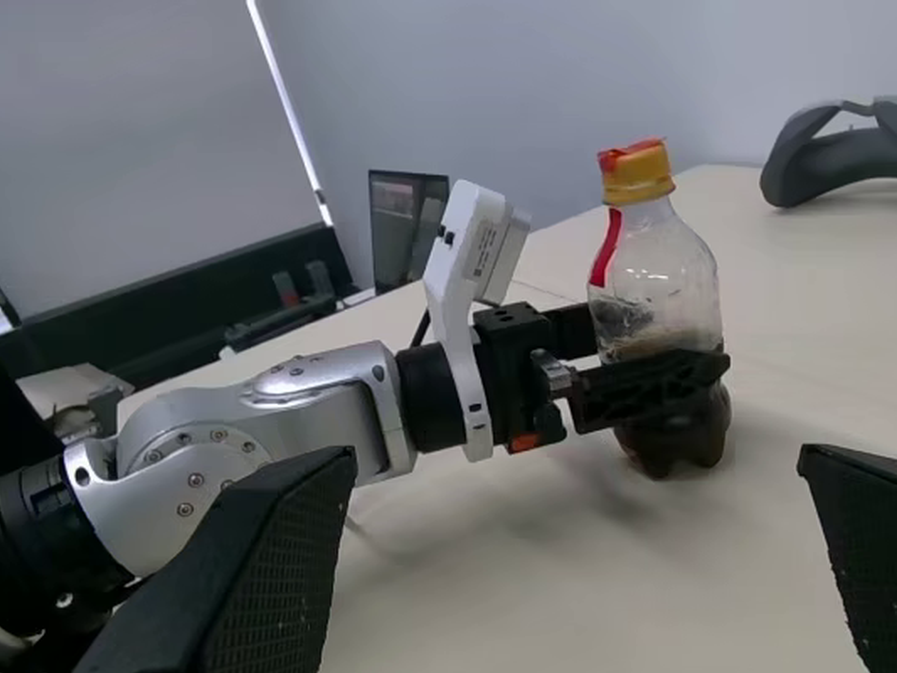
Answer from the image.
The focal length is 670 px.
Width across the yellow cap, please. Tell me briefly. 2.8 centimetres wide.
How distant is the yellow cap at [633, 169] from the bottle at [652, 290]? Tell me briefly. approx 5.2 centimetres
